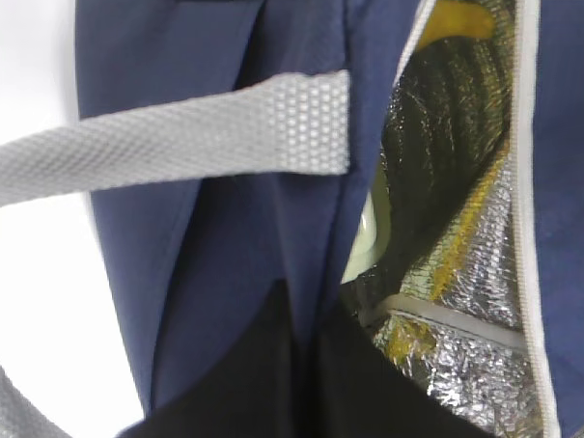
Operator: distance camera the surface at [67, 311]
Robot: 266 mm
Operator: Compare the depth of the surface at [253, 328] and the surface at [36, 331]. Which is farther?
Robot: the surface at [36, 331]
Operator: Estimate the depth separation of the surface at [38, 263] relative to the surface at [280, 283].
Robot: 142 mm
